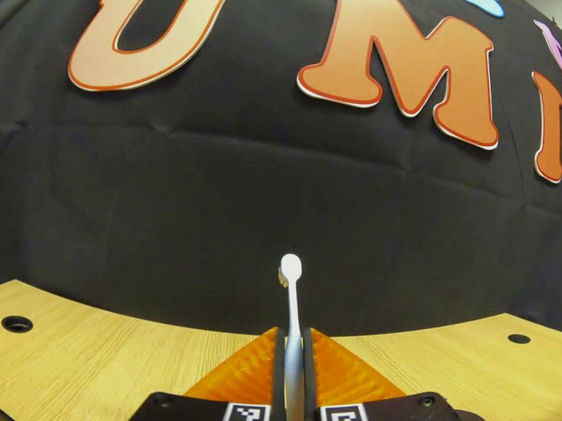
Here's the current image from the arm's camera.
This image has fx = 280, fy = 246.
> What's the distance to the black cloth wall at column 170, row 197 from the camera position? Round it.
about 33 cm
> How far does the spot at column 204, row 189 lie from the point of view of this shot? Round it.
about 34 cm
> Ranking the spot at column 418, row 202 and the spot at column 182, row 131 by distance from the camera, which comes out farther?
the spot at column 418, row 202
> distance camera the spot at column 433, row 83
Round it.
about 34 cm
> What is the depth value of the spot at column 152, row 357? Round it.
about 28 cm
